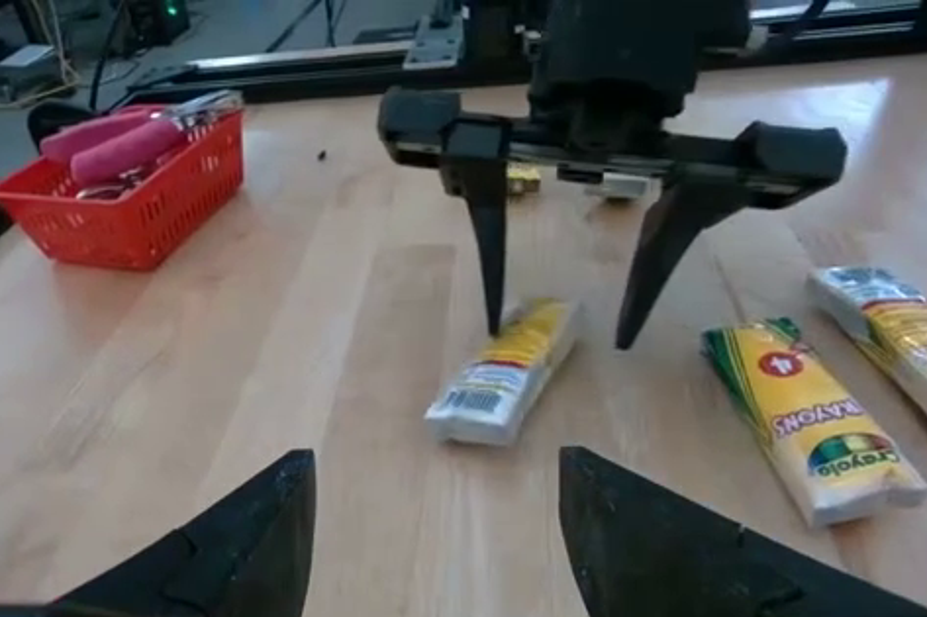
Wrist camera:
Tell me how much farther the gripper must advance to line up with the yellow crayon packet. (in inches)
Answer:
6.0 inches
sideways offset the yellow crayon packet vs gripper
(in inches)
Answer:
Right 1.7 inches
